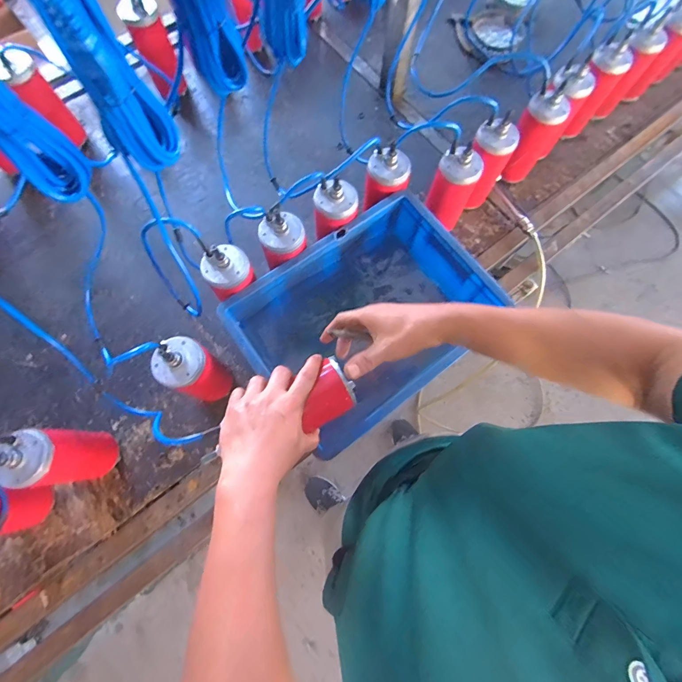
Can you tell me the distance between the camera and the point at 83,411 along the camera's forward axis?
652 millimetres

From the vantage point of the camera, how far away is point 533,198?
81.4 centimetres

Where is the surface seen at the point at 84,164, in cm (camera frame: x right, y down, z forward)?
(-28.3, -19.4, 39.0)

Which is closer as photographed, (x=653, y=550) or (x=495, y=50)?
(x=653, y=550)

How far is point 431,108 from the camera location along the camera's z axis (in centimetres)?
83.5

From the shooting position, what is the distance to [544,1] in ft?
2.68

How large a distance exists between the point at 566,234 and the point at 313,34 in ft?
2.71

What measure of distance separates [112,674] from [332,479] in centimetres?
93.2

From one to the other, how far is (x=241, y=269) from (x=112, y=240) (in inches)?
15.25

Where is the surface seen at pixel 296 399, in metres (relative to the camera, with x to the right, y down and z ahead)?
(-0.054, 0.070, 0.427)

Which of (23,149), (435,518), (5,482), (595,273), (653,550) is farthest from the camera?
(595,273)

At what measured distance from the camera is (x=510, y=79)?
0.81 m

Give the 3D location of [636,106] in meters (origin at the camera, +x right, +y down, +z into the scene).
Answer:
(0.730, -0.580, 0.877)

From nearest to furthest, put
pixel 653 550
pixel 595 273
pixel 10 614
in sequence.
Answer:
pixel 653 550, pixel 10 614, pixel 595 273

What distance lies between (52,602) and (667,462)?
0.83 m

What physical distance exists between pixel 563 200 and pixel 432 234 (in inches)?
14.81

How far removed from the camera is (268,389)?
437 mm

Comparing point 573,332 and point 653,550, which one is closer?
point 653,550

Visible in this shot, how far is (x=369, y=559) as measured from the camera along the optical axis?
1.145ft

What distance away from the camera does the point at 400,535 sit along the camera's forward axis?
34.2 centimetres

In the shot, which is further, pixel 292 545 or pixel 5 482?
pixel 292 545

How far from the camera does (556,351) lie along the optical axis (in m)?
0.39

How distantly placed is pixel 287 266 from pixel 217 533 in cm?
41.1
